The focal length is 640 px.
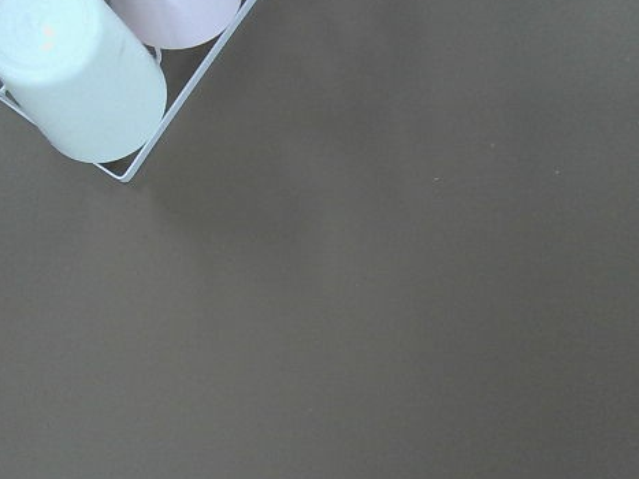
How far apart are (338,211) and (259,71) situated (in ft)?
0.372

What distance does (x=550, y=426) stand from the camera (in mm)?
438

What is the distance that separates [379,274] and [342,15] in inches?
7.29

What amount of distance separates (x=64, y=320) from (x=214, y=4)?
0.757ft

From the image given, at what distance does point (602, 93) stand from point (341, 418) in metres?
0.291

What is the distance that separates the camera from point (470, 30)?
458 mm

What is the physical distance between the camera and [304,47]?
45.0 cm

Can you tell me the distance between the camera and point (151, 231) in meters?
0.432

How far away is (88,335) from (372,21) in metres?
0.296

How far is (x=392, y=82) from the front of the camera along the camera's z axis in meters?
0.452

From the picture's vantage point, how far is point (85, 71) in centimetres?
28.2

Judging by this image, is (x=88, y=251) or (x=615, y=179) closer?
(x=88, y=251)

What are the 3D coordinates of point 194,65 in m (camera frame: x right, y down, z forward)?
(-0.088, -0.123, 0.443)

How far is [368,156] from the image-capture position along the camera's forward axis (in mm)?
446

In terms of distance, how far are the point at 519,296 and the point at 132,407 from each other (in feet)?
0.895

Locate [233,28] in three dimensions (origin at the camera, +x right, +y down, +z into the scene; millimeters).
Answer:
(-61, -149, 445)

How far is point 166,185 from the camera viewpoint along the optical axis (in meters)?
0.435

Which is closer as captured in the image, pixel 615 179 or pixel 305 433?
pixel 305 433

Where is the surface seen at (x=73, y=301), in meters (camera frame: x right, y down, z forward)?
(-0.168, 0.042, 0.424)

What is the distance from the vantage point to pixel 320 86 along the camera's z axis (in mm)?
448
